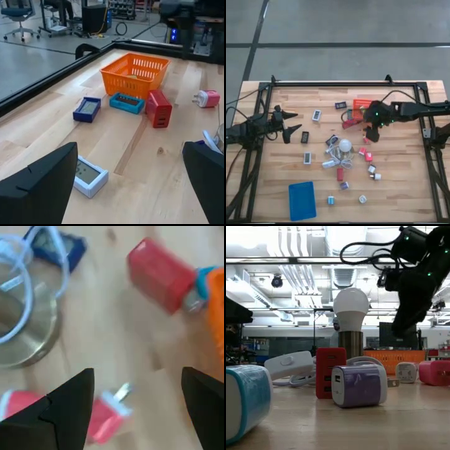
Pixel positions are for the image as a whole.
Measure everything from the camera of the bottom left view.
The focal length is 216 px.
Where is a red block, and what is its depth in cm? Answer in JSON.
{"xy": [160, 271], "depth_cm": 17.6}
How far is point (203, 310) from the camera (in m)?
0.211
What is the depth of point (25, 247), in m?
0.218
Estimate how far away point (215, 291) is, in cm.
15.2
